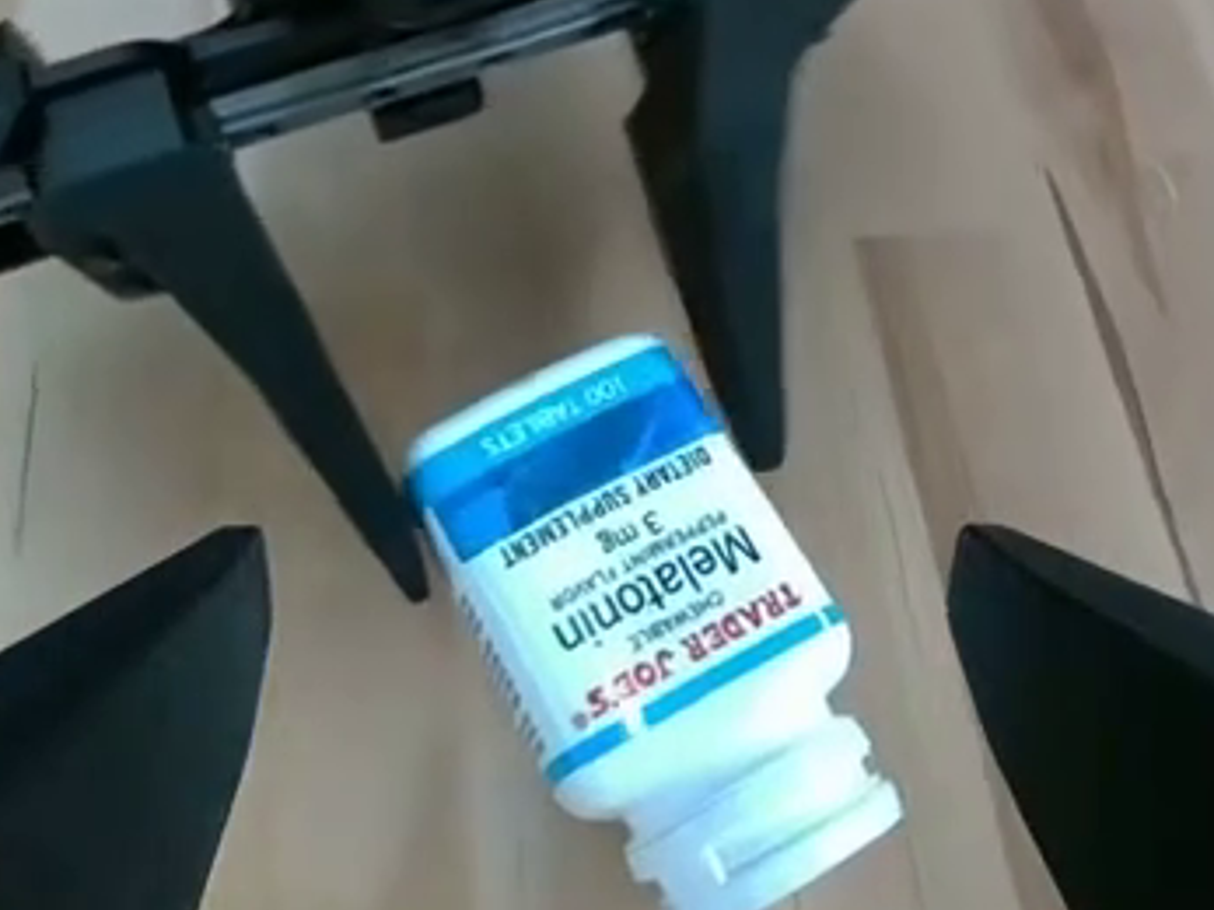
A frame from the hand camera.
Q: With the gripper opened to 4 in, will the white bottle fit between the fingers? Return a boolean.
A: true
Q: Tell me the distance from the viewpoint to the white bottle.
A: 7 in
